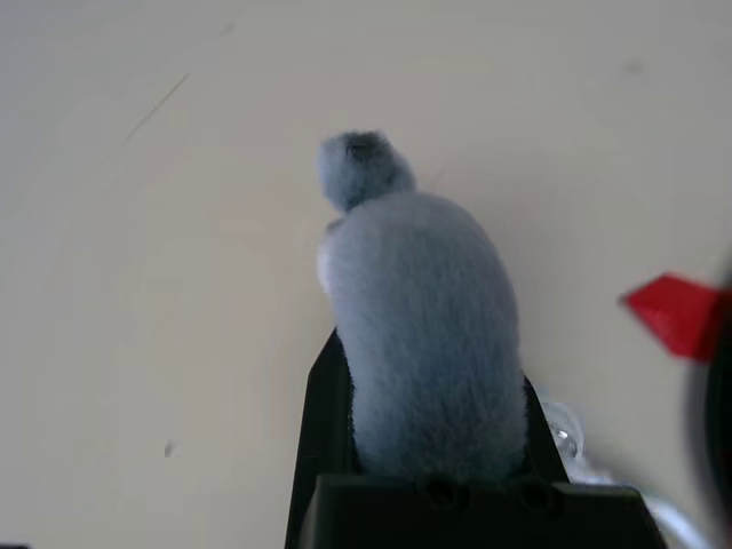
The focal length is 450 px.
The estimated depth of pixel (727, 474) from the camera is 15.4 cm.
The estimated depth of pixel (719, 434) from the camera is 15.6 cm.
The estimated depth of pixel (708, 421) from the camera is 16.0 cm.
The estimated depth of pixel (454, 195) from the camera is 21.3 cm.
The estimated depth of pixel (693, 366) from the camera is 16.6 cm.
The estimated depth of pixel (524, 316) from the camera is 19.0 cm.
